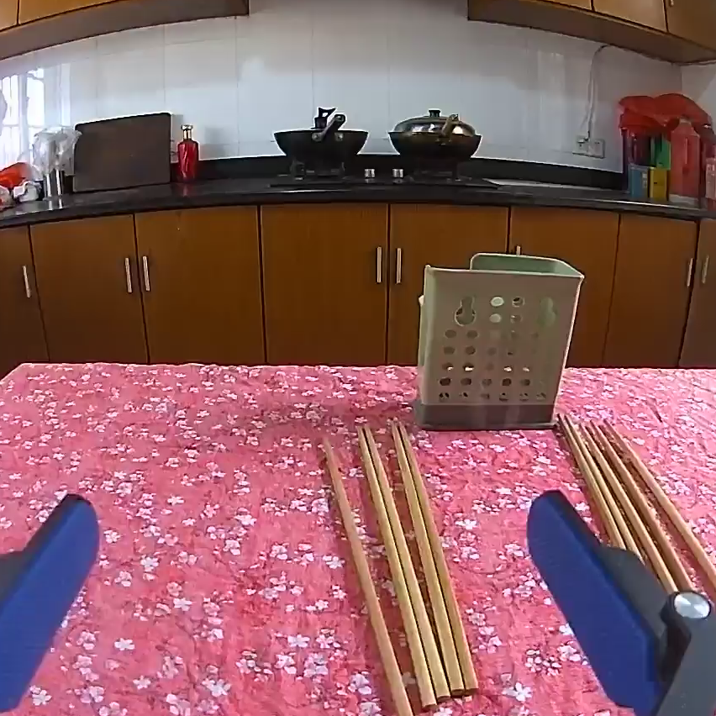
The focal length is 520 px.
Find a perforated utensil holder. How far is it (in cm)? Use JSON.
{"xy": [497, 321], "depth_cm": 39.4}
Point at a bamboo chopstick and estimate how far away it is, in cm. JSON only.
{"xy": [339, 488], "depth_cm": 35.2}
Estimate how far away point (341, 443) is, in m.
0.42
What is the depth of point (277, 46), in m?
1.74
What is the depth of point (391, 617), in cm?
24.7
